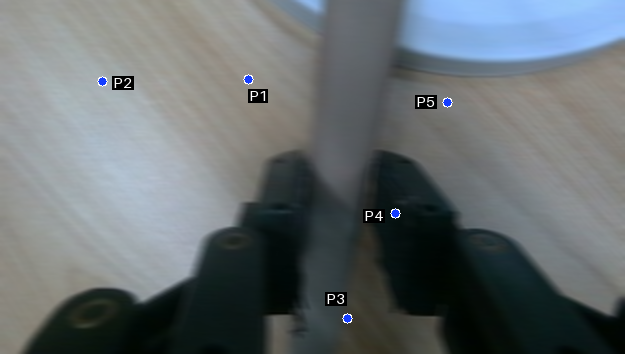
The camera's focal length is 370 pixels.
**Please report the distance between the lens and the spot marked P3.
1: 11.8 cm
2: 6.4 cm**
1: 11.8 cm

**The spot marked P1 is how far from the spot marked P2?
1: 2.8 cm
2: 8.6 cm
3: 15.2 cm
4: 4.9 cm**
4: 4.9 cm

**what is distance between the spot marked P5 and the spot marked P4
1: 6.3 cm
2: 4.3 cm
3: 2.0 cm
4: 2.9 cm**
1: 6.3 cm

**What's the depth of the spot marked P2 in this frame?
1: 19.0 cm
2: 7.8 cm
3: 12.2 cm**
3: 12.2 cm

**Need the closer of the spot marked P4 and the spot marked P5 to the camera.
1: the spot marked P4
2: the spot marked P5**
1: the spot marked P4

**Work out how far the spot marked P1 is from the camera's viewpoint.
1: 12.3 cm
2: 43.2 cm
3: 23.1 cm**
1: 12.3 cm

